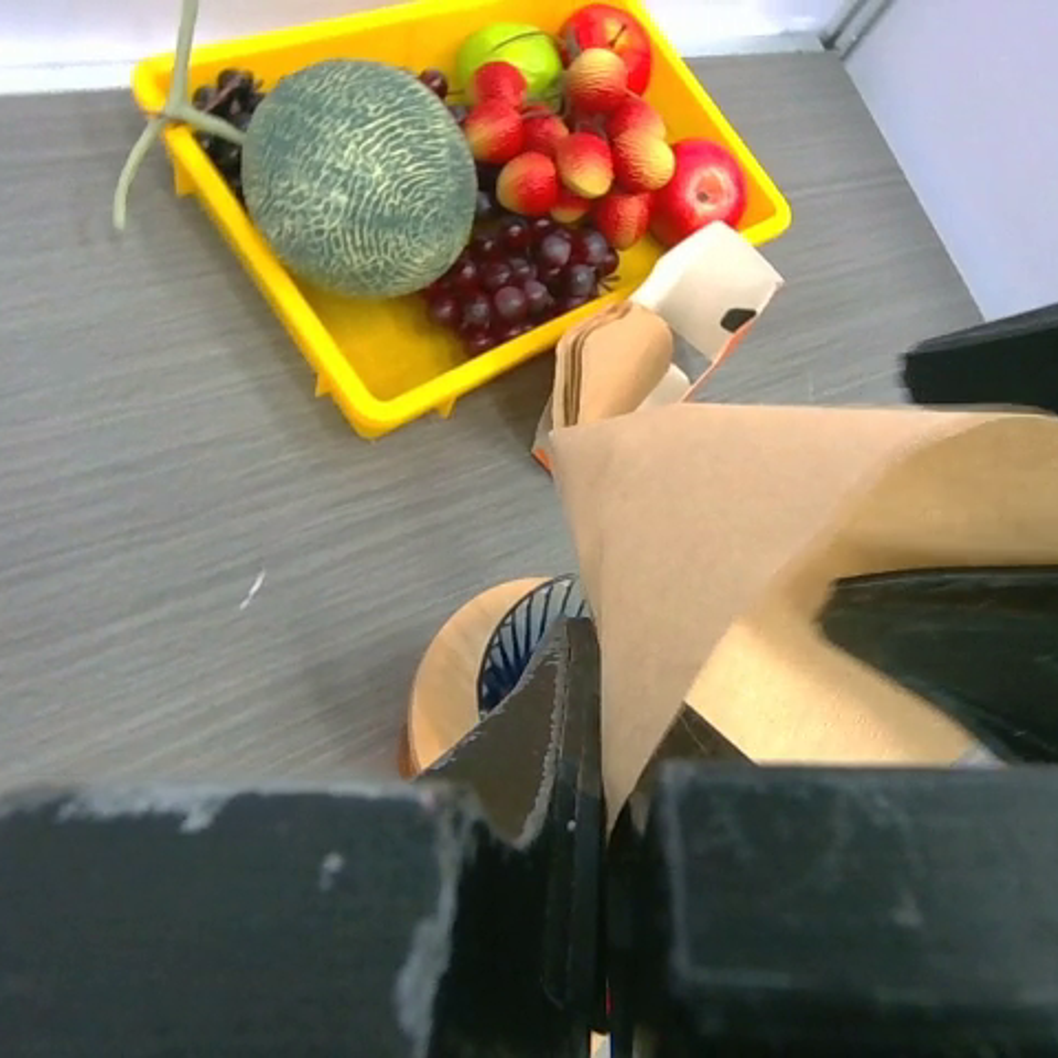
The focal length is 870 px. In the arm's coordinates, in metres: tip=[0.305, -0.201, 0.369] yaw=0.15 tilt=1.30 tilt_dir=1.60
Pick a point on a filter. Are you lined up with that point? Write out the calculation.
Filter: pixel (792, 508)
Spot straight below the gripper: (597, 639)
Offset right in the image ≈ 0.007 m
Offset up in the image ≈ 0.005 m
Image right, in the arm's axes = (cos(yaw), sin(yaw)) = (cos(0.15), sin(0.15)) = (0.989, 0.149)
Image up, in the arm's axes = (-sin(yaw), cos(yaw)) = (-0.149, 0.989)
Move = offset right × image right + offset up × image up = 0.007 × (0.989, 0.149) + 0.005 × (-0.149, 0.989) = (0.006, 0.006) m
Target = tip + move = (0.305, -0.201) + (0.006, 0.006) = (0.311, -0.195) m
Distance to move = √(0.006² + 0.006²) = 0.008 m
Lined up (within 0.02 m)? 0.008 < 0.02, so yes
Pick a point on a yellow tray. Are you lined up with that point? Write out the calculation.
Yellow tray: pixel (417, 397)
Spot straight below the gripper: (597, 639)
Offset right in the image ≈ 0.010 m (measured in the arm's xy plane; from this camera angle, the point appears left of the landing spot)
Offset up in the image ≈ 0.211 m
Image right, in the arm's axes = (cos(yaw), sin(yaw)) = (cos(0.15), sin(0.15)) = (0.989, 0.149)
Image up, in the arm's axes = (-sin(yaw), cos(yaw)) = (-0.149, 0.989)
Move = offset right × image right + offset up × image up = 0.010 × (0.989, 0.149) + 0.211 × (-0.149, 0.989) = (-0.022, 0.210) m
Target = tip + move = (0.305, -0.201) + (-0.022, 0.210) = (0.283, 0.009) m
Distance to move = √((-0.022)² + 0.210²) = 0.211 m
Lined up (within 0.02 m)? 0.211 ≥ 0.02, so no
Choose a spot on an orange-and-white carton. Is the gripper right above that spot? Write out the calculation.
Orange-and-white carton: pixel (708, 287)
Spot straight below the gripper: (597, 639)
Offset right in the image ≈ 0.180 m
Offset up in the image ≈ 0.315 m
Image right, in the arm's axes = (cos(yaw), sin(yaw)) = (cos(0.15), sin(0.15)) = (0.989, 0.149)
Image up, in the arm's axes = (-sin(yaw), cos(yaw)) = (-0.149, 0.989)
Move = offset right × image right + offset up × image up = 0.180 × (0.989, 0.149) + 0.315 × (-0.149, 0.989) = (0.131, 0.338) m
Target = tip + move = (0.305, -0.201) + (0.131, 0.338) = (0.436, 0.137) m
Distance to move = √(0.131² + 0.338²) = 0.362 m
Lined up (within 0.02 m)? 0.362 ≥ 0.02, so no
